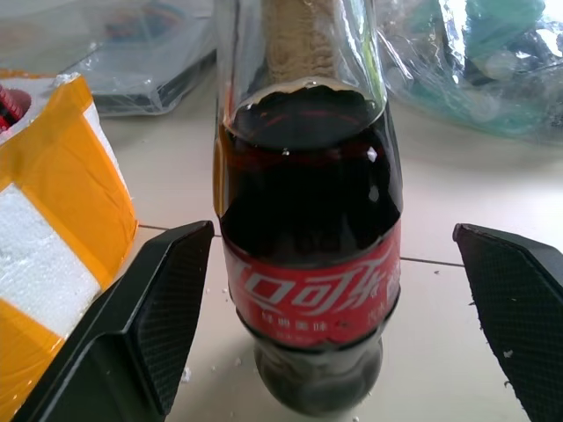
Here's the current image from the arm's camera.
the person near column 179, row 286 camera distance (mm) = person not visible
